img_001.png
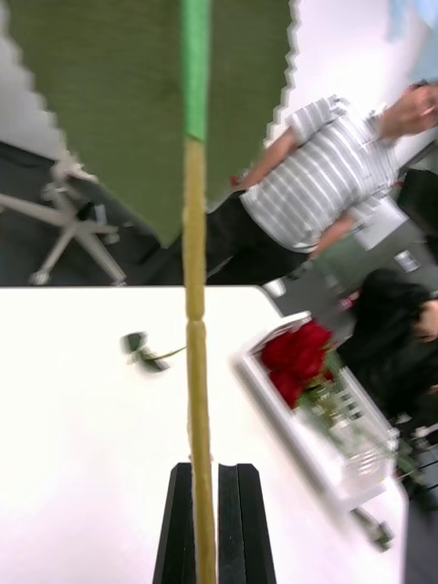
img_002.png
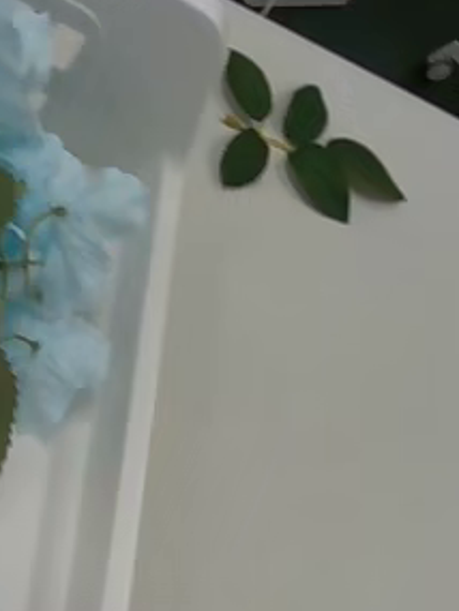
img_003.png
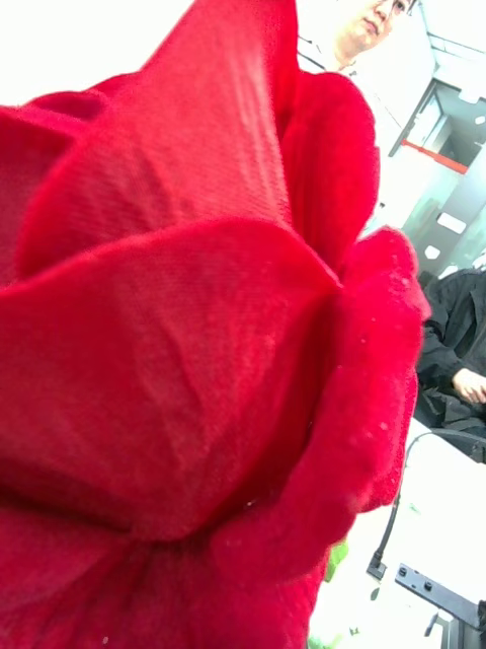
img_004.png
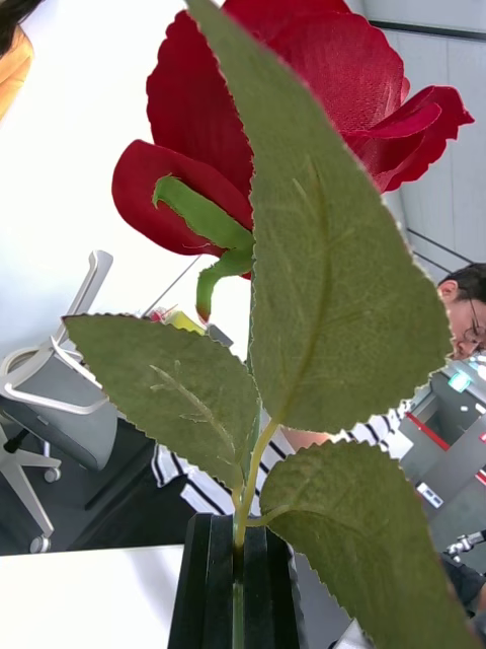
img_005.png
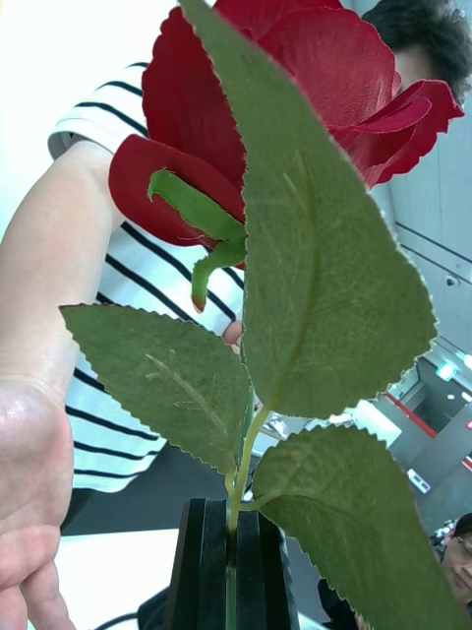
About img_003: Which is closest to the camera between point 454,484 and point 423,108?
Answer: Point 454,484.
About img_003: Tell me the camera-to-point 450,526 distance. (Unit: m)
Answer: 0.60 m.
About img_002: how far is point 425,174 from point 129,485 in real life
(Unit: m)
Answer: 0.37 m.
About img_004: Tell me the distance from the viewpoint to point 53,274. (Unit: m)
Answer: 1.88 m.
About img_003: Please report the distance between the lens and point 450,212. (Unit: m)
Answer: 4.71 m.
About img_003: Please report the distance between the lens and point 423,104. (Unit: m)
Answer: 4.59 m.
